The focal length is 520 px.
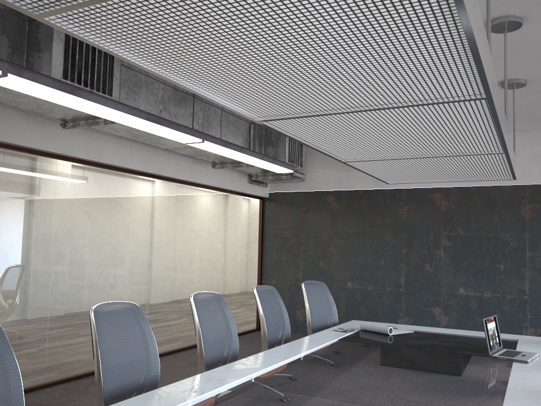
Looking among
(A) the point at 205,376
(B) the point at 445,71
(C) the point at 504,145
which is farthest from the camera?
(C) the point at 504,145

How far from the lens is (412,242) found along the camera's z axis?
845cm

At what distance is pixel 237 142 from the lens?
6.88 meters

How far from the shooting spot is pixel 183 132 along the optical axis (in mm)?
4492

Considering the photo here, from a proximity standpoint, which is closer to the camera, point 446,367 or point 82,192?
point 446,367

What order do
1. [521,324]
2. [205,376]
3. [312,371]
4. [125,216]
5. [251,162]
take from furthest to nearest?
[521,324]
[125,216]
[251,162]
[312,371]
[205,376]

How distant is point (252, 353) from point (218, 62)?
5855 mm

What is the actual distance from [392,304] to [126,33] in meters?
7.34

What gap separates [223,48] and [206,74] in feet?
1.14

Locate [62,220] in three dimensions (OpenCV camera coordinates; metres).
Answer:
(-2.25, 0.18, 5.62)

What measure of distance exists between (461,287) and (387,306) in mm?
1209

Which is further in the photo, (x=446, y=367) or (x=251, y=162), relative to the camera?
(x=251, y=162)

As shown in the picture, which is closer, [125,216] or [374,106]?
[374,106]

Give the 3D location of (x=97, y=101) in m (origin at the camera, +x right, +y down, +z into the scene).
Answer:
(-1.20, -0.70, 3.61)

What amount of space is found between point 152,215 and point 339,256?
3513 mm

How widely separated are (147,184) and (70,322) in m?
2.03

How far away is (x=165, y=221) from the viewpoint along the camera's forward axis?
720cm

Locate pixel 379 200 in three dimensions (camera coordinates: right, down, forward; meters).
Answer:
(1.82, -0.05, 8.76)

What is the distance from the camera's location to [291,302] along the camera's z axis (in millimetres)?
9317

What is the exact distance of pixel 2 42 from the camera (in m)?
3.84

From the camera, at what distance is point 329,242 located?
909 centimetres

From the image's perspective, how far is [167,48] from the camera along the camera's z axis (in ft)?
7.05

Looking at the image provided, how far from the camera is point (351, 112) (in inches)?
118
